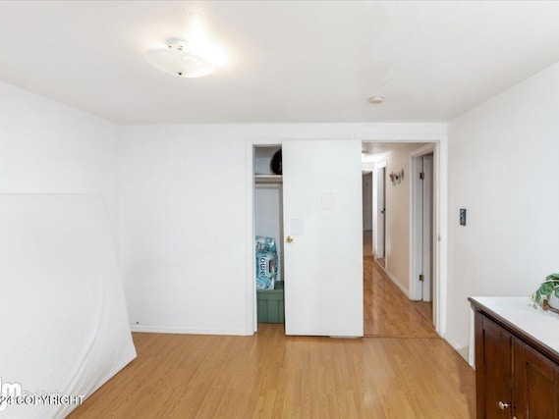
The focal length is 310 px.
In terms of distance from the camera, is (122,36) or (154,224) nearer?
(122,36)

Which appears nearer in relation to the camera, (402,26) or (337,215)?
(402,26)

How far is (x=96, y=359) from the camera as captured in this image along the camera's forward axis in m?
2.37

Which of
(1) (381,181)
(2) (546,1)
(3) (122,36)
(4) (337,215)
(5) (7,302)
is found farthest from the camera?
(1) (381,181)

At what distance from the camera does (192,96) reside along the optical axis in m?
2.36

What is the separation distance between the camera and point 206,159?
3.24m

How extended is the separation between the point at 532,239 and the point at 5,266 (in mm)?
3205

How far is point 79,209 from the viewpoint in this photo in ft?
8.55

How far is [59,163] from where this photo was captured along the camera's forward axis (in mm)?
2563

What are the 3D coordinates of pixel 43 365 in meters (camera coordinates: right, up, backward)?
(-1.47, -0.98, -2.00)

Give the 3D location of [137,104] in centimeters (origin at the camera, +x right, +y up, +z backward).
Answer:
(-115, 85, -257)

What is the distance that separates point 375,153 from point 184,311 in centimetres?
402

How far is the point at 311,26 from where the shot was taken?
1.36 metres

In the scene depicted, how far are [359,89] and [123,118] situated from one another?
7.28 ft

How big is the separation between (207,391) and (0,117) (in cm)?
234

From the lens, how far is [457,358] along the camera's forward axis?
267 cm

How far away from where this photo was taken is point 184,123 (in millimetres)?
3216

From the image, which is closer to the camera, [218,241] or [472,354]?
[472,354]

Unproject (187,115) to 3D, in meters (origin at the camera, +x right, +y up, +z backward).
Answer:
(-0.85, 0.87, -2.90)

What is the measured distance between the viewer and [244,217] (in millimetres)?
3217

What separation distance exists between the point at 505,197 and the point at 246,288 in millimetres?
2399

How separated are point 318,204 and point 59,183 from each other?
7.35ft

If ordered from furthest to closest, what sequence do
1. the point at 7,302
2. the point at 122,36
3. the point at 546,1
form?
the point at 7,302 → the point at 122,36 → the point at 546,1
